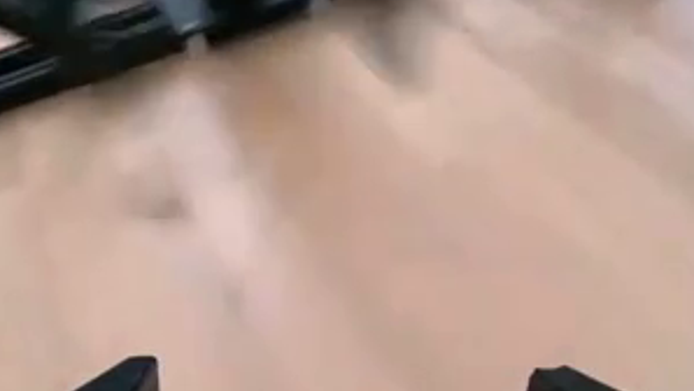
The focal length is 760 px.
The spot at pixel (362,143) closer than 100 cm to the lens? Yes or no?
yes
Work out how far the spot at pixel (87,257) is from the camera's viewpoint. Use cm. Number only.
43.8
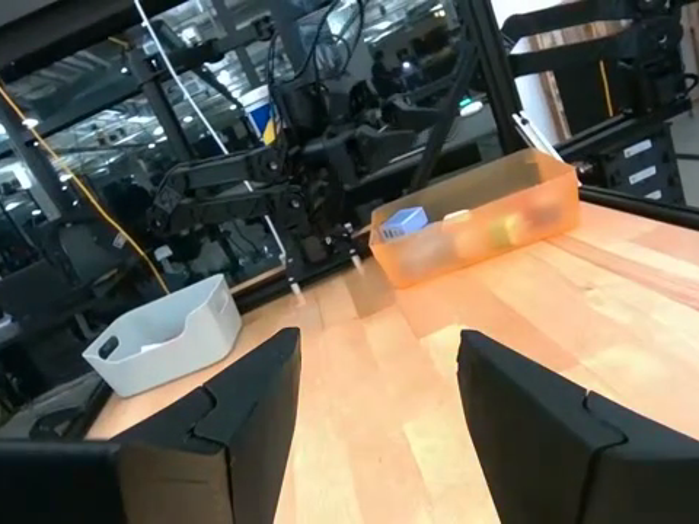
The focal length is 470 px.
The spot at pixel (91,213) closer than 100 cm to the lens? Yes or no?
no
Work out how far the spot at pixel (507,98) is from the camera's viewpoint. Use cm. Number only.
72.4
